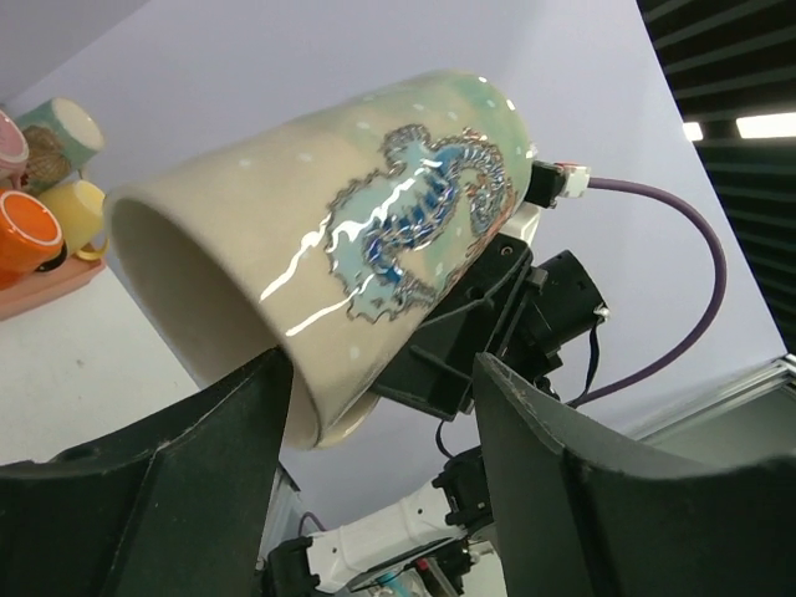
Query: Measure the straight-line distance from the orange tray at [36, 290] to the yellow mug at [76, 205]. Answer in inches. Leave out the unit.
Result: 4.6
